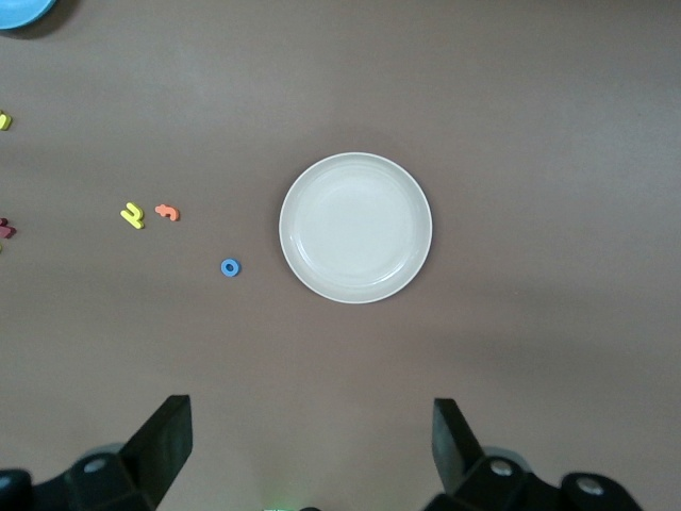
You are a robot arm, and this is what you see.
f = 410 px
Q: Has the spot at pixel (101, 253) got more than 100 centimeters of space between it and the camera?
A: No.
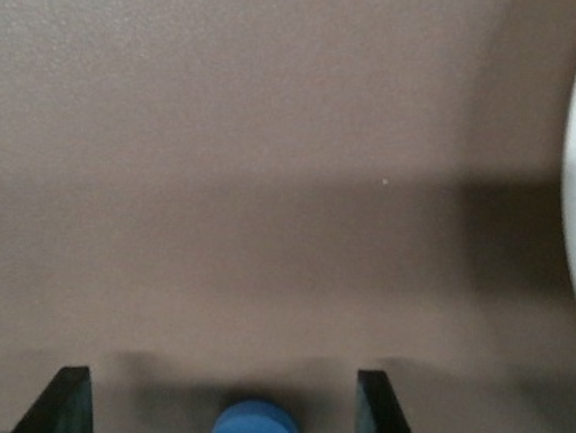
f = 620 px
Q: Has the spot at pixel (522, 245) got more than 6 centimeters of space between it and the camera?
A: Yes.
